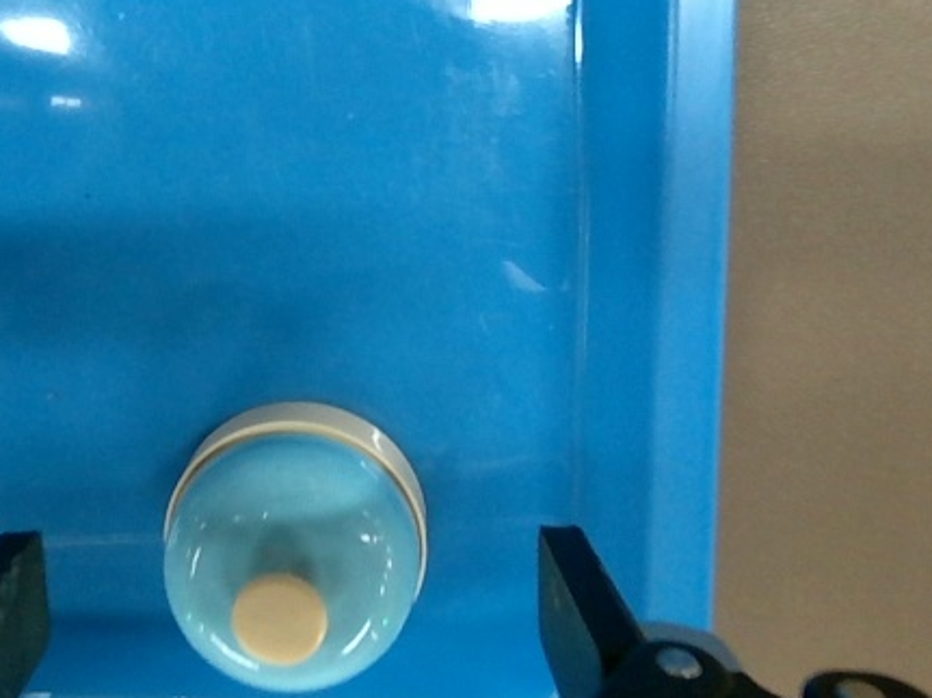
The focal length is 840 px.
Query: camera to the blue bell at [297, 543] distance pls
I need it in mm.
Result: Approximately 178 millimetres.
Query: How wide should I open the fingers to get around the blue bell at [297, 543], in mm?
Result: Approximately 60 millimetres.
